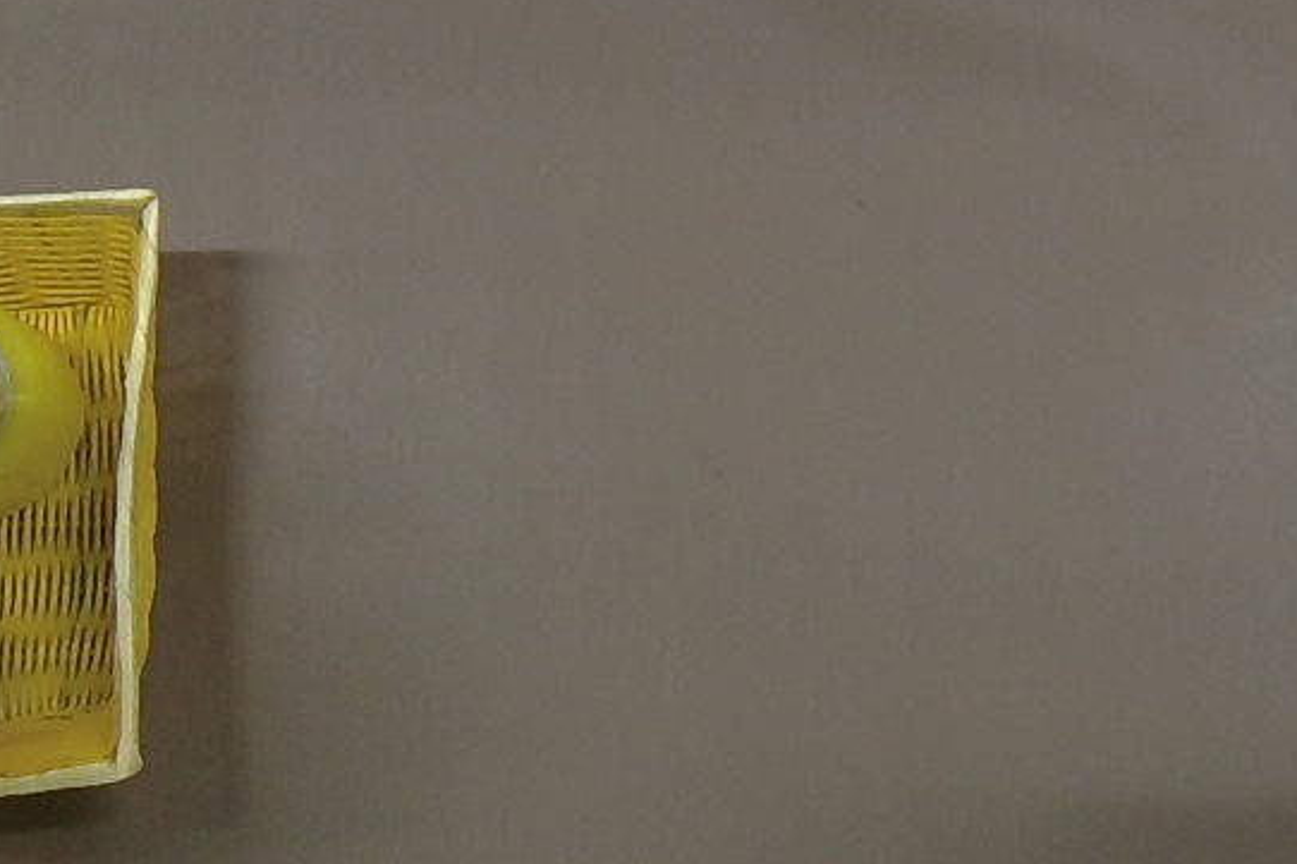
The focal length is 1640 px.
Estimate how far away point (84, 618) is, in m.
0.853
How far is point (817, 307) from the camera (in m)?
0.893
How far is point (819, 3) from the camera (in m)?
0.910
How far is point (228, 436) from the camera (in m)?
0.882
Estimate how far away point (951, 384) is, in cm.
89.0
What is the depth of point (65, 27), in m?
0.917
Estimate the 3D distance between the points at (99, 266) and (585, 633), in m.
0.317
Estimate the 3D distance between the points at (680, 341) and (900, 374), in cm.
12.2
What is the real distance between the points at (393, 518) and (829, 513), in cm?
23.4
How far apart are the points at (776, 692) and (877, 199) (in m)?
0.276
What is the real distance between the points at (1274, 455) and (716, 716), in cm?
33.1
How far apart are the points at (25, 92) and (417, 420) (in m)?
0.288
